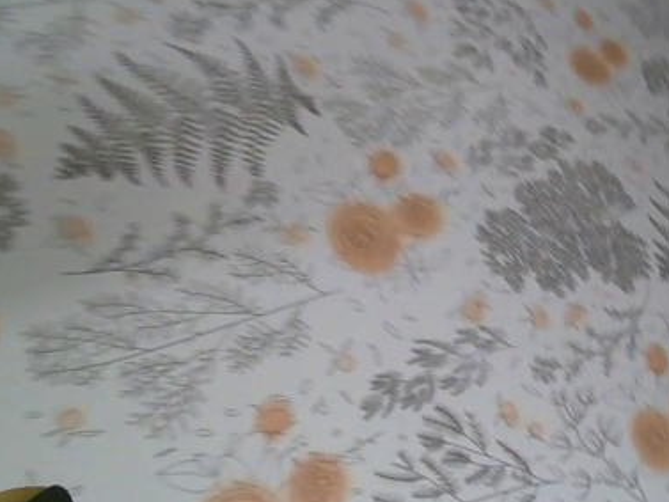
By my estimate, point column 465, row 201 is 44.3 cm from the camera.
By my estimate, point column 543, row 197 is 46.8 cm from the camera.
By my estimate, point column 352, row 156 is 42.7 cm from the camera.
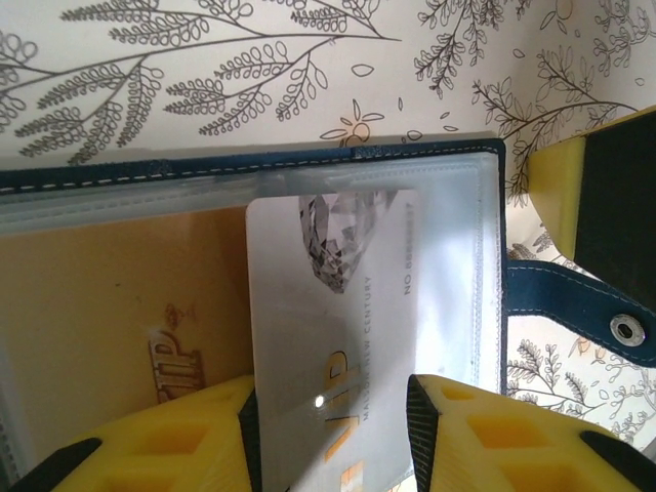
By my estimate, point column 153, row 320 is 8.0 cm from the camera.
By my estimate, point column 629, row 309 is 11.5 cm from the camera.
By my estimate, point column 418, row 321 is 11.3 cm from the camera.
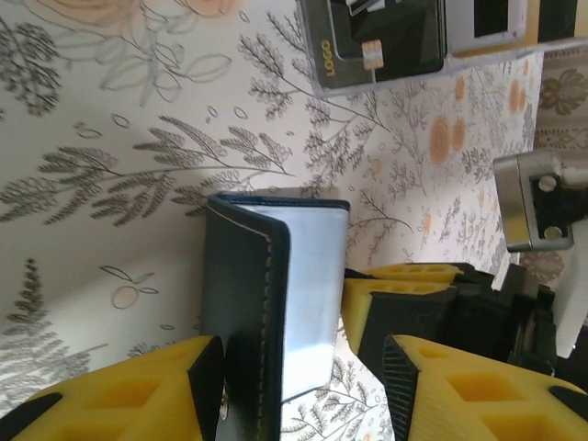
By my estimate, point column 234, row 176 is 14.7 cm from the camera.
By my estimate, point column 265, row 350 is 8.4 cm from the camera.
By my estimate, point column 215, row 402 is 8.7 cm from the camera.
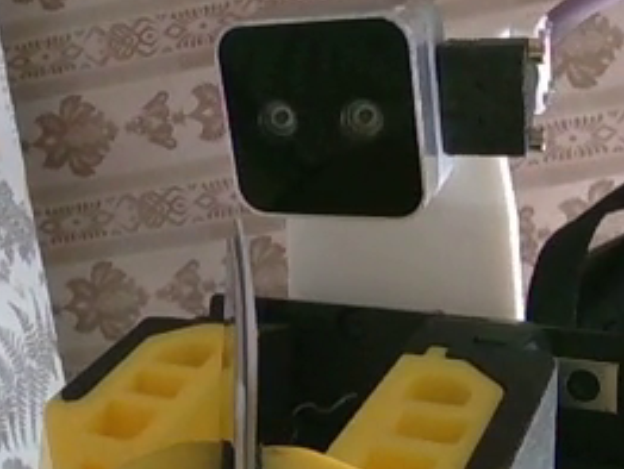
By my estimate, point column 503, row 332 is 17.2 cm from the camera.
By my estimate, point column 158, row 115 is 74.8 cm from the camera.
By my estimate, point column 110, row 144 is 75.4 cm from the camera.
